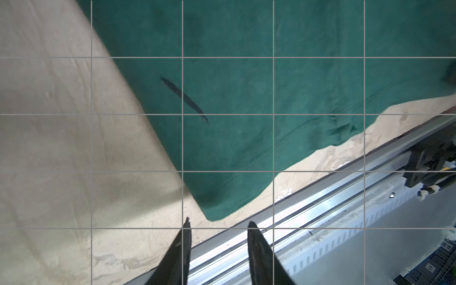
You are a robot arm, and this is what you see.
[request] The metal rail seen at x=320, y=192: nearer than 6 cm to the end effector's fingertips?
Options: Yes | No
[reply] No
